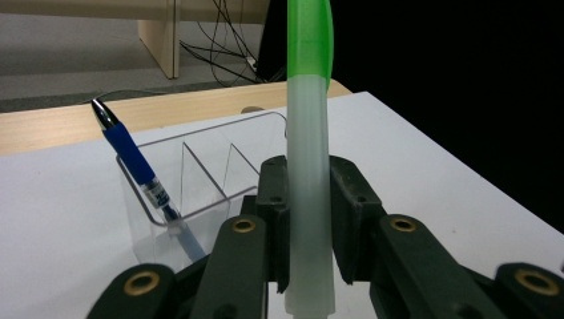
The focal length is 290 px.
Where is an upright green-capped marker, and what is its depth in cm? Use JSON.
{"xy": [309, 165], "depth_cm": 9.0}
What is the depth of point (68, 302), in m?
0.194
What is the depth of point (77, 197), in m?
0.252
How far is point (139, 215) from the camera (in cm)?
17.3
